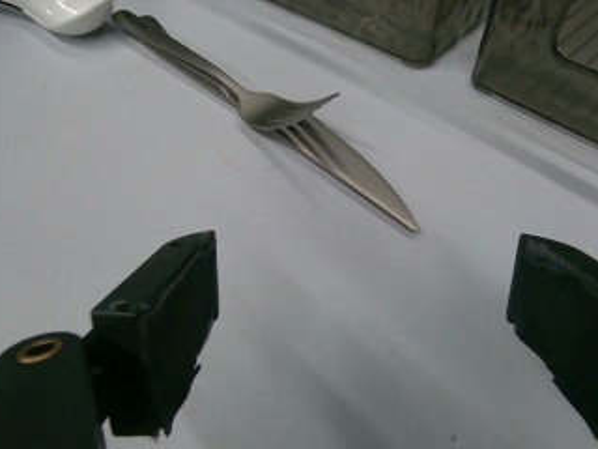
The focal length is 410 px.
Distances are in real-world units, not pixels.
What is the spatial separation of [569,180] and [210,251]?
15.5cm

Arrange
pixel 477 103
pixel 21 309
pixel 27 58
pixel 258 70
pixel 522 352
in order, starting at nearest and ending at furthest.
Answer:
pixel 522 352 < pixel 21 309 < pixel 477 103 < pixel 258 70 < pixel 27 58

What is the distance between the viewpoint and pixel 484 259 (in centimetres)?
14.8

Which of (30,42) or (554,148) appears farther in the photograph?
(30,42)

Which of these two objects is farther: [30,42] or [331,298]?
[30,42]

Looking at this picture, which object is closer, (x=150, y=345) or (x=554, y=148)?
(x=150, y=345)

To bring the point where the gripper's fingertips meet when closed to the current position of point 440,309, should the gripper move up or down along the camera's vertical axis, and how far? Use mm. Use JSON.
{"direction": "down", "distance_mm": 23}

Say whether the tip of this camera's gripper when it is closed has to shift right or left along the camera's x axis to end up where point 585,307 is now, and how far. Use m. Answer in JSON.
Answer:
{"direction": "right", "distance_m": 0.035}

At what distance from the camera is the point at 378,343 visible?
134mm

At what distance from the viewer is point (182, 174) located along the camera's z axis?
0.190 meters

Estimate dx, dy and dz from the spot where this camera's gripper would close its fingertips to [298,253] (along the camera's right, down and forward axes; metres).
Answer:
(-0.016, 0.005, 0.047)

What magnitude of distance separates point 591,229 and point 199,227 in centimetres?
15.6

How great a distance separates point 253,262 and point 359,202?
0.051 metres

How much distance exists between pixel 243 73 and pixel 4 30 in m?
0.185

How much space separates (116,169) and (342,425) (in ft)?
0.496

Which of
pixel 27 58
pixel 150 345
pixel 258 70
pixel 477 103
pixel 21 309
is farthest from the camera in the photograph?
pixel 27 58

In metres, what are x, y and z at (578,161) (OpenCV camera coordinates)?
(0.123, -0.028, 0.171)

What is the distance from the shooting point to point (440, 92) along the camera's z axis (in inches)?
8.13

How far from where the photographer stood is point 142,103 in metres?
0.225

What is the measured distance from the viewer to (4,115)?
230 mm

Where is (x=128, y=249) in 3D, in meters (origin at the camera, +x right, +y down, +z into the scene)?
(-0.069, 0.010, 0.168)

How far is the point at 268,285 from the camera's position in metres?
0.152

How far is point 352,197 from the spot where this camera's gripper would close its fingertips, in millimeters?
63

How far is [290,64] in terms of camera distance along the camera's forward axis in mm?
233

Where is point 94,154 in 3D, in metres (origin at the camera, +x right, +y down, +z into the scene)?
(-0.100, -0.034, 0.204)

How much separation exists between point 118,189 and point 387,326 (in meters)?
0.133

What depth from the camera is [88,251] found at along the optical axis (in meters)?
0.169
